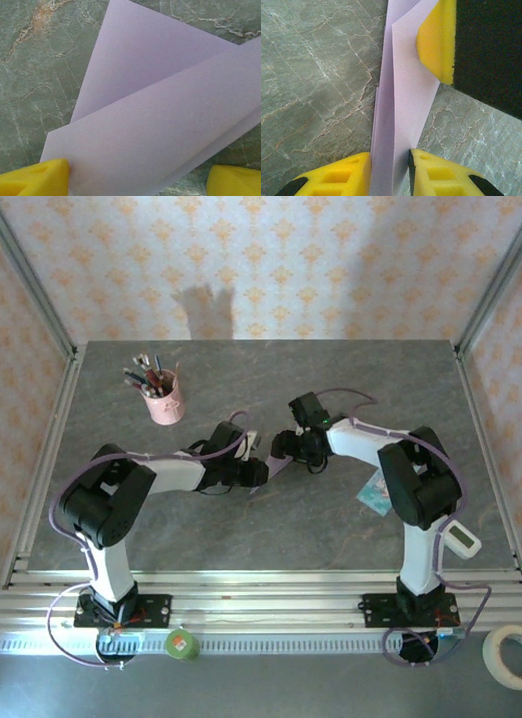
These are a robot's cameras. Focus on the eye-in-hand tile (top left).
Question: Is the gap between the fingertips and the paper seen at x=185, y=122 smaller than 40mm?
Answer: yep

